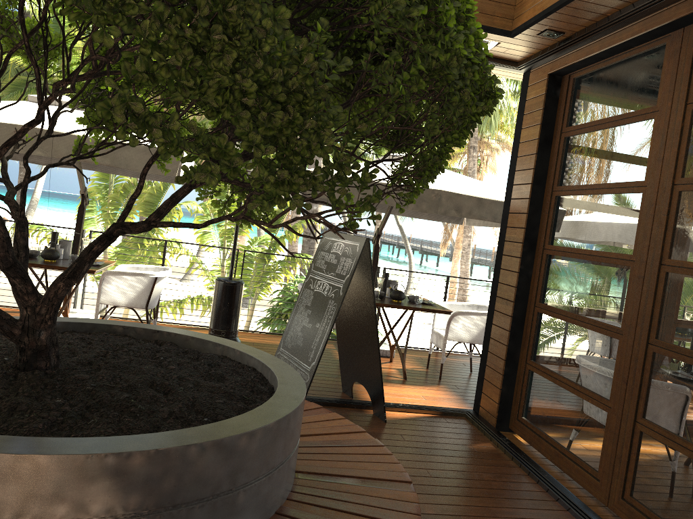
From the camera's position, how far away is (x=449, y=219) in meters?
7.74

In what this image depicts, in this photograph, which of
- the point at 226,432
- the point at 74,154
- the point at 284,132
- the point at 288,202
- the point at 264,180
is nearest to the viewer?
the point at 284,132

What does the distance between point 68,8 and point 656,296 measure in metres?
3.34

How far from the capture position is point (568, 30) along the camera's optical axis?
13.3 feet

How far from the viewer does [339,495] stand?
6.90 ft

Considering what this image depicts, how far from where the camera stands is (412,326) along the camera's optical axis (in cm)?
2304

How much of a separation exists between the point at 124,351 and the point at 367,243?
2276 millimetres

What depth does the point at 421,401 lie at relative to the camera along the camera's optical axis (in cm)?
532

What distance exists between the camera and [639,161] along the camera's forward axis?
12.1ft

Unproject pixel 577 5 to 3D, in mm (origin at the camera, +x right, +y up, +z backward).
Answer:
(1398, 1472, -3631)

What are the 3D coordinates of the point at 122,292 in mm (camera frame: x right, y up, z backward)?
(-2081, -418, -5583)

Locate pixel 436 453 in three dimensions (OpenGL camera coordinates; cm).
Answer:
(62, -141, -411)

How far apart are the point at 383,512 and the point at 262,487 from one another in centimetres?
46

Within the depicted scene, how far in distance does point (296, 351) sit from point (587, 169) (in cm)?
253

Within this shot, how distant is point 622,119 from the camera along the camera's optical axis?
3882 mm

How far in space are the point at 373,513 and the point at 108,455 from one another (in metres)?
0.95

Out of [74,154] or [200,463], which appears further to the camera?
[74,154]

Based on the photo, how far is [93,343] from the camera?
2.52 metres

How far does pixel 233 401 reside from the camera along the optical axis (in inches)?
82.1

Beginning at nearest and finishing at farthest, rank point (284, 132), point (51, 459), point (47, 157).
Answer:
point (284, 132), point (51, 459), point (47, 157)

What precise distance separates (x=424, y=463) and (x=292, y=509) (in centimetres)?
212

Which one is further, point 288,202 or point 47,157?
point 288,202
